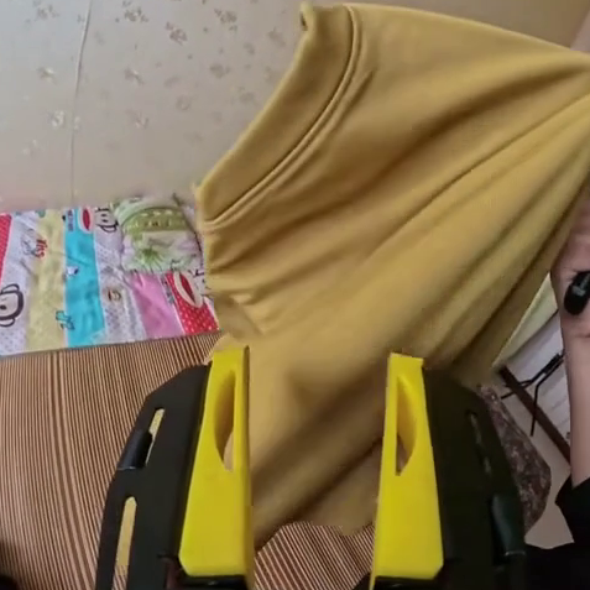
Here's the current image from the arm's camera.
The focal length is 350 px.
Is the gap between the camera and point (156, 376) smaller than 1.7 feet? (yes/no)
No

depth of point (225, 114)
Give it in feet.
~5.7 feet

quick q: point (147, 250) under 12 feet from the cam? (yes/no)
Yes

